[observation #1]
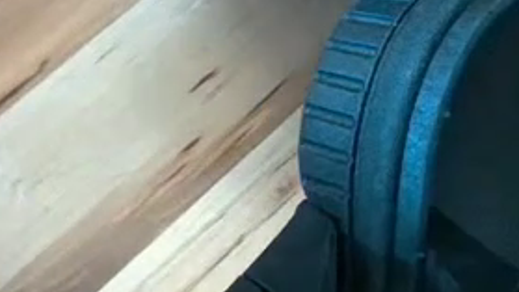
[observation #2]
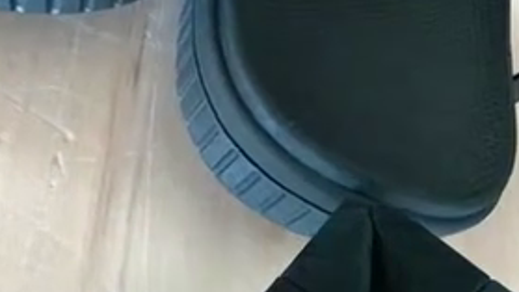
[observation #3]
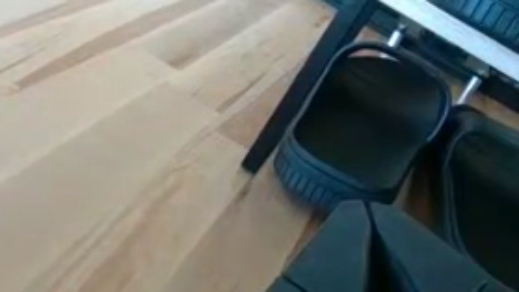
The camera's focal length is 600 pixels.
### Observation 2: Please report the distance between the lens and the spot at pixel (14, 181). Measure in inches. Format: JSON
{"value_in": 4.9}

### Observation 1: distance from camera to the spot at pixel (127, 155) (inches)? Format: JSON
{"value_in": 5.3}

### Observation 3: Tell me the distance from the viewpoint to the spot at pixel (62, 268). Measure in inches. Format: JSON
{"value_in": 10.9}

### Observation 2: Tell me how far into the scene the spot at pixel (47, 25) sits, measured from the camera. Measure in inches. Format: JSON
{"value_in": 5.4}

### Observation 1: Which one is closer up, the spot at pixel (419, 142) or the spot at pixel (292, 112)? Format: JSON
{"value": "spot at pixel (419, 142)"}

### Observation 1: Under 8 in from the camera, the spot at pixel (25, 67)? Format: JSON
{"value": true}

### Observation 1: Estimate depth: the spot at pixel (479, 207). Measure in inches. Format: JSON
{"value_in": 5.9}

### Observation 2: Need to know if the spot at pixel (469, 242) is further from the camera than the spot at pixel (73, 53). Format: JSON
{"value": true}

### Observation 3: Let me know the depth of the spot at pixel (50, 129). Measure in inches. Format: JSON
{"value_in": 13.6}

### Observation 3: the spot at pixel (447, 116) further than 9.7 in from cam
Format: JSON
{"value": true}

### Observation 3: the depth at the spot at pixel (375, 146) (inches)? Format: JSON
{"value_in": 17.5}

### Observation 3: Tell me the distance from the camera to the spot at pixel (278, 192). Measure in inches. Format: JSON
{"value_in": 15.0}

